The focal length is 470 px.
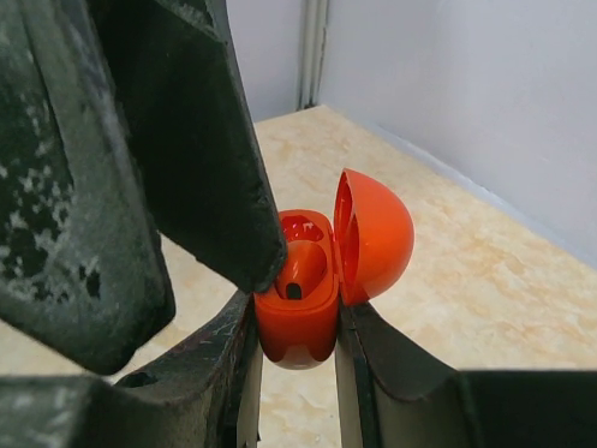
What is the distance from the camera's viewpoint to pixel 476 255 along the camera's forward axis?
56.9 centimetres

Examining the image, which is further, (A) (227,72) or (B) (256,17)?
(B) (256,17)

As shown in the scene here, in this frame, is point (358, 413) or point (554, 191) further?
point (554, 191)

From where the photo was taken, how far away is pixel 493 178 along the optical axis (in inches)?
26.08

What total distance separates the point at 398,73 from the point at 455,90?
0.370 feet

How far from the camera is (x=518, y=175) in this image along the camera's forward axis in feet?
2.063

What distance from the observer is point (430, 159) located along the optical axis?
738 millimetres

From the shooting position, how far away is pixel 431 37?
66.9 centimetres

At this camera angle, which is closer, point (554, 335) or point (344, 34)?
point (554, 335)

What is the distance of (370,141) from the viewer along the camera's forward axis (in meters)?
0.779

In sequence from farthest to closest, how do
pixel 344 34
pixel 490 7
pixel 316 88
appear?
pixel 316 88
pixel 344 34
pixel 490 7

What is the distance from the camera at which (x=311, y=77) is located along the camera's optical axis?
34.78 inches

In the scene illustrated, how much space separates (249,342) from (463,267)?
0.492 meters

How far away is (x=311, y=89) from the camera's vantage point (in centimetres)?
89.8

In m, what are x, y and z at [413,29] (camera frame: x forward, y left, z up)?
(0.689, -0.171, 0.289)

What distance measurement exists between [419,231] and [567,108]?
227mm

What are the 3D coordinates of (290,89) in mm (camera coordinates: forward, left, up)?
(896, 15, 256)

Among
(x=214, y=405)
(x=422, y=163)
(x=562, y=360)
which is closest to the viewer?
(x=214, y=405)

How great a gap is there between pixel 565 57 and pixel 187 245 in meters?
0.572

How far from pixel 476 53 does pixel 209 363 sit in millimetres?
646

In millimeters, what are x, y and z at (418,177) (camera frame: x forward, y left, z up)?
(700, -181, 70)

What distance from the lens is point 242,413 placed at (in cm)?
8.5

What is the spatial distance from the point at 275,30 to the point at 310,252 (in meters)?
0.768
